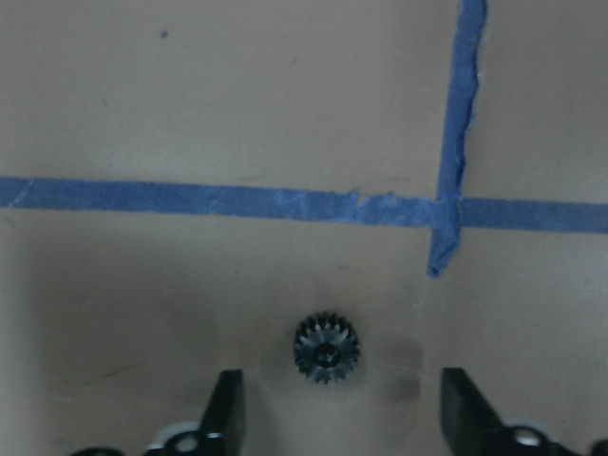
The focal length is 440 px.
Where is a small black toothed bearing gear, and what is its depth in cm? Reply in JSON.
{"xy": [326, 346], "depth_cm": 14.8}
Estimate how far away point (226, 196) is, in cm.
14.5
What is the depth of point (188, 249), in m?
0.148
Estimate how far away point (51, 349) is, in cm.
15.5
